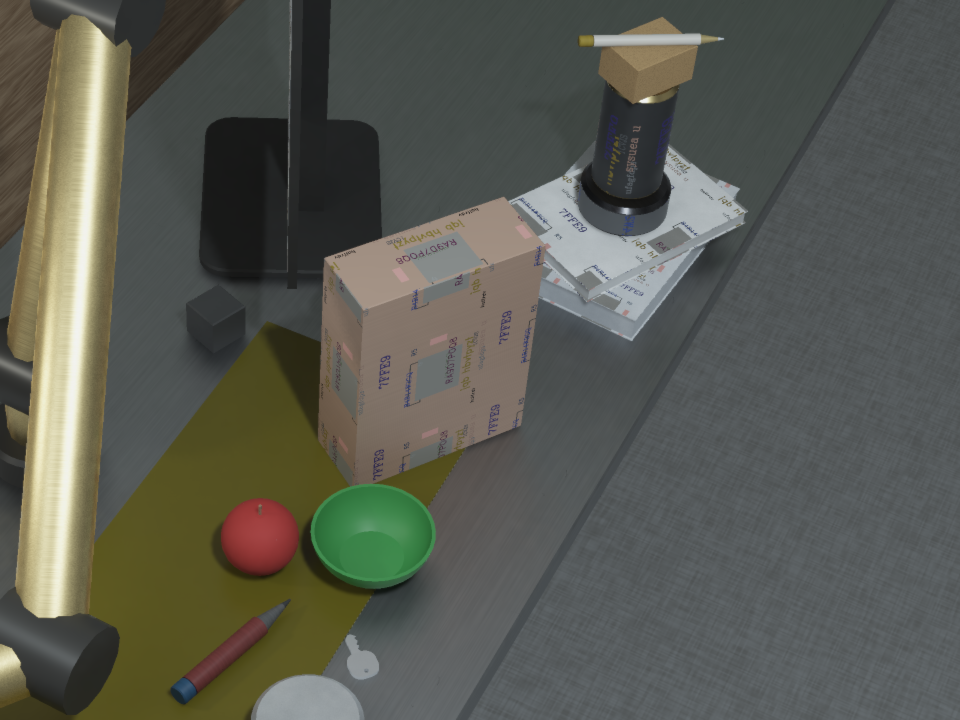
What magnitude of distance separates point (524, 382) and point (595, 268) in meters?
0.178

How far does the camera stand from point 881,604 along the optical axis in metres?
2.651

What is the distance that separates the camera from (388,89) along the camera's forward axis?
84.41 inches

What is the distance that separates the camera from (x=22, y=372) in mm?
1669

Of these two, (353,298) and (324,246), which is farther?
(324,246)

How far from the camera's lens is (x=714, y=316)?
117.55 inches

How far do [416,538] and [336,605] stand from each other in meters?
0.088

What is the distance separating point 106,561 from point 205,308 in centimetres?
26.7

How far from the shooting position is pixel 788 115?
7.106ft

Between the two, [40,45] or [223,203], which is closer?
[223,203]

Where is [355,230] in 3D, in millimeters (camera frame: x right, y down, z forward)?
(-117, -122, 1980)

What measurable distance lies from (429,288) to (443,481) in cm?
21.7

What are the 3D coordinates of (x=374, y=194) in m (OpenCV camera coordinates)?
(-0.101, -0.159, 2.017)

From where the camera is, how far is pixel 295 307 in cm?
191.8

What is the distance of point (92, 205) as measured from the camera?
151.5 centimetres

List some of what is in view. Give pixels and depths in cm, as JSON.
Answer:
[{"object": "monitor", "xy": [261, 174], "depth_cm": 202.5}, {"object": "key", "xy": [360, 660], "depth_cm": 165.0}]

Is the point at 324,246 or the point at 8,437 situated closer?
the point at 8,437

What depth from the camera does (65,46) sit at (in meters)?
1.537
